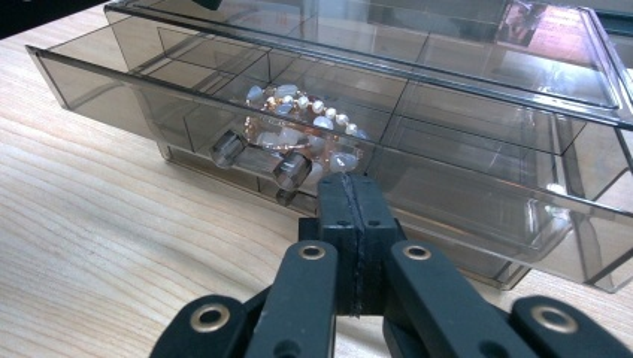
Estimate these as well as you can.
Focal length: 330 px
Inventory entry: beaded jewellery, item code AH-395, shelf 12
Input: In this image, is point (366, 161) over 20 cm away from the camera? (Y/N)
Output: N
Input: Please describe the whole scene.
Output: A smoky, see-through organiser sits on a pale wood-grain surface with one of its drawers pulled open. Beaded jewellery with pale and white beads lies in the open drawer. A dark gripper reaches in from the bottom of the photo, close to the drawer's front.
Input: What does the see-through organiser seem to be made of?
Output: Tinted clear plastic
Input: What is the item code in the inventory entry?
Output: AH-395
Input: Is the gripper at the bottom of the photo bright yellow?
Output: No, it's dark, nearly black.
